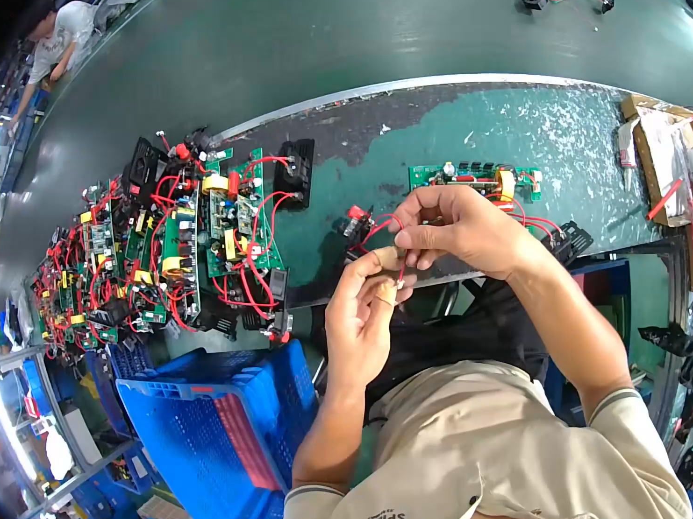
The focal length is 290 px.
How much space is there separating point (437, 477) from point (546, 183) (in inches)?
15.02

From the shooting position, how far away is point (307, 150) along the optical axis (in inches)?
14.28

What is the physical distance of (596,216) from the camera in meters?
0.293

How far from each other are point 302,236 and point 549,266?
286 millimetres

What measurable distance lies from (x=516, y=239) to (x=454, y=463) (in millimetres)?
233

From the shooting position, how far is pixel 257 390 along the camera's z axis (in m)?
0.411

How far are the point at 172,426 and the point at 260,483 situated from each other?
407 millimetres

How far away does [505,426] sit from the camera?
0.258m

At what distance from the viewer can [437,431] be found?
11.62 inches

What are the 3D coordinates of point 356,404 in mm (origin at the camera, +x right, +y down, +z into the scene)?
(7, 146, 265)

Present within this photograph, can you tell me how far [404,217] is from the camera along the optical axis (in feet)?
0.851

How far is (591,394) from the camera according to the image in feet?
0.712

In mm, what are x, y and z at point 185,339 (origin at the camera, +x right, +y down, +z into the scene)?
(-859, 399, 1305)

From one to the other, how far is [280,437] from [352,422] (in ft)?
0.798

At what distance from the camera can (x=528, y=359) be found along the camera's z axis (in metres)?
0.407

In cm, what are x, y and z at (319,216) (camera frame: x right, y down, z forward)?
(-3.4, -5.5, 36.5)

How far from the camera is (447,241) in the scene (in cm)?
22.2

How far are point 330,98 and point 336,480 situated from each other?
53.2 cm
